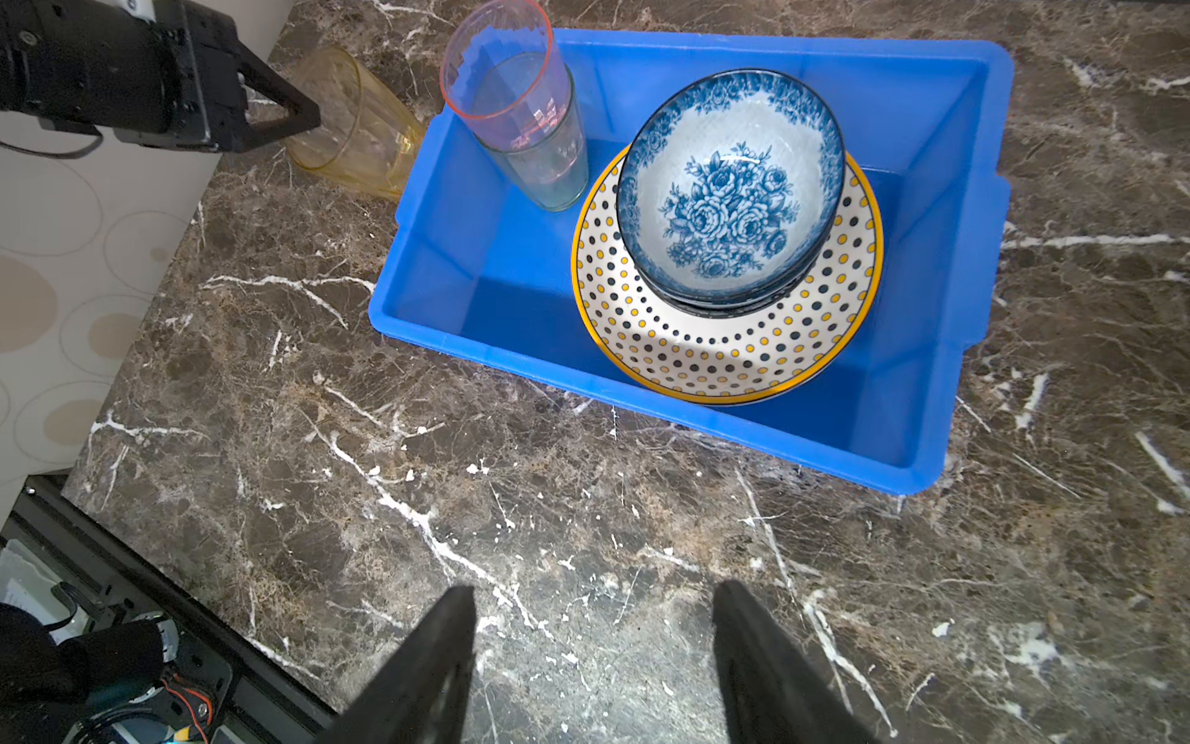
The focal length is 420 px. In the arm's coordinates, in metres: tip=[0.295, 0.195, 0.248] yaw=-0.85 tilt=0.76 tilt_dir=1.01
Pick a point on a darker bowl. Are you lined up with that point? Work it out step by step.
Darker bowl: pixel (727, 302)
Spot straight below the gripper: (673, 518)
Error right in the image ≈ 0.045 m
Error up in the image ≈ 0.115 m
Image right, in the arm's axes = (cos(yaw), sin(yaw)) = (cos(-0.85), sin(-0.85)) = (0.660, -0.751)
Image up, in the arm's axes = (-sin(yaw), cos(yaw)) = (0.751, 0.660)
Move = error right × image right + error up × image up = 0.045 × (0.660, -0.751) + 0.115 × (0.751, 0.660) = (0.116, 0.042) m
Goal = tip + move = (0.295, 0.195) + (0.116, 0.042) = (0.411, 0.237) m
Length of the move = √(0.116² + 0.042²) = 0.123 m
Lined up (within 0.02 m)? 0.123 ≥ 0.02, so no
